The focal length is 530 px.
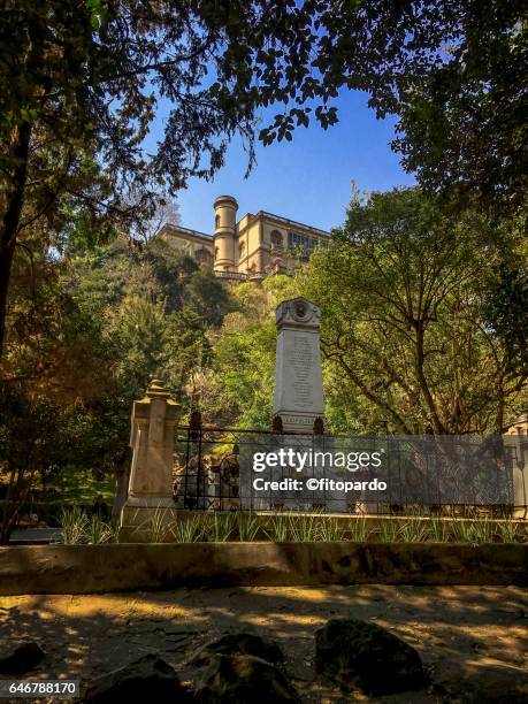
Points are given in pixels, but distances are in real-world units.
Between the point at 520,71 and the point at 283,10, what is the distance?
3373 millimetres

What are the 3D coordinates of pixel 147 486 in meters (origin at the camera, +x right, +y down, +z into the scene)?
(-1.52, 1.75, 6.89)

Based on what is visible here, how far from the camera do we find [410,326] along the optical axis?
1872 centimetres

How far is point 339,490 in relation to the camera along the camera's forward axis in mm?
10914

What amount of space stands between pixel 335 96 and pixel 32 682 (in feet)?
21.2

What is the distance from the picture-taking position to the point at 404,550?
629 cm

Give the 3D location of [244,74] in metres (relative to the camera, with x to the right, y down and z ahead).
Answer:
(-0.23, -3.30, 6.26)

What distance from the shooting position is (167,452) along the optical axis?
7.05m

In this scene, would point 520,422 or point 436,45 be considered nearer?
point 436,45

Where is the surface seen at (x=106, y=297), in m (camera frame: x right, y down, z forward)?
(-14.92, -5.17, 49.91)

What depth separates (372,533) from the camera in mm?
7230

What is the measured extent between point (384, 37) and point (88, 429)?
614 inches

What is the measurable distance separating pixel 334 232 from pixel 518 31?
10761 millimetres

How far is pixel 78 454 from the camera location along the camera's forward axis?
1872 centimetres

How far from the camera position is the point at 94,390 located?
10.9 m

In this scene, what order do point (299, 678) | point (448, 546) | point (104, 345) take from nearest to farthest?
point (299, 678) → point (448, 546) → point (104, 345)

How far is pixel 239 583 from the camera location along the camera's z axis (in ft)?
19.4

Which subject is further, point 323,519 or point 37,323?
point 37,323

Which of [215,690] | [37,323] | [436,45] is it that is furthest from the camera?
[37,323]

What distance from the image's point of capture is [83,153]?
979 centimetres

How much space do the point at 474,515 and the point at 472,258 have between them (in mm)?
11023

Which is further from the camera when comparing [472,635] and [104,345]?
[104,345]

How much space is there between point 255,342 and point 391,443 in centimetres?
1361
